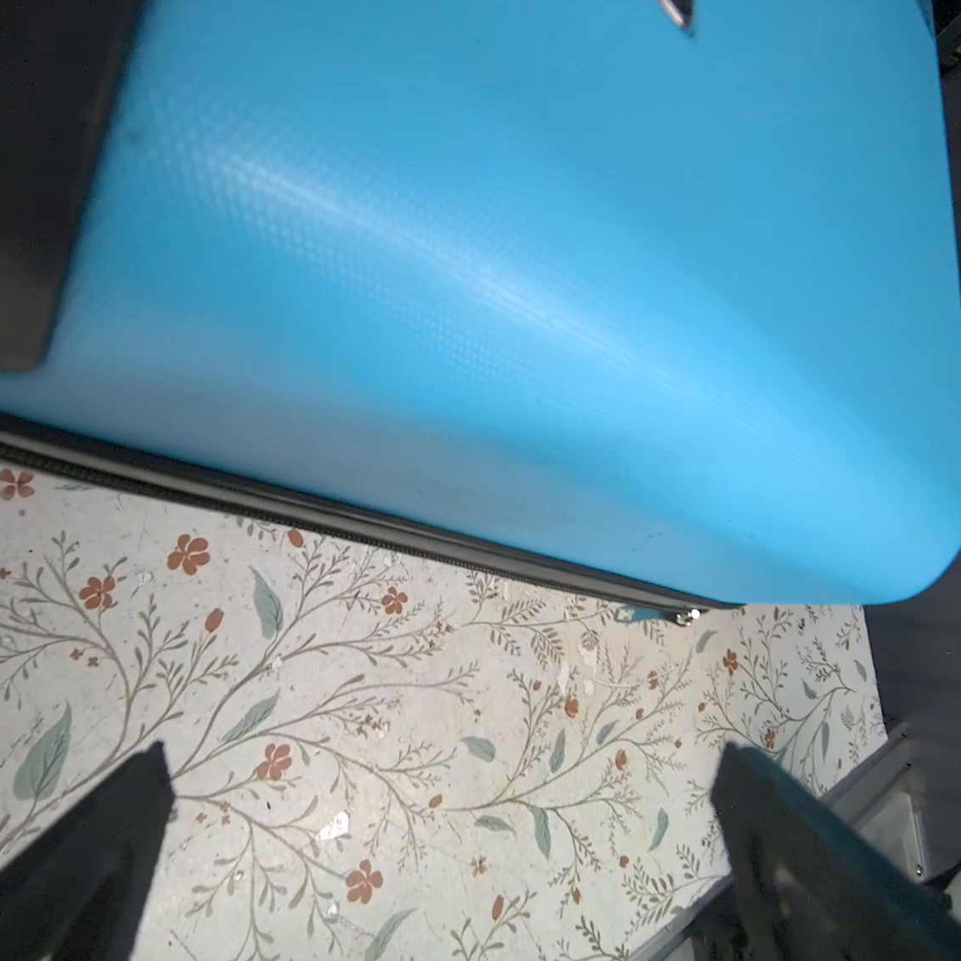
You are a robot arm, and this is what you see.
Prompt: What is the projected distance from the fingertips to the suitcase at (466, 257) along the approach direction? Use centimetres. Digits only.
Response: 2.4

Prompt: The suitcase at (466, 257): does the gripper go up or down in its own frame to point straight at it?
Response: up

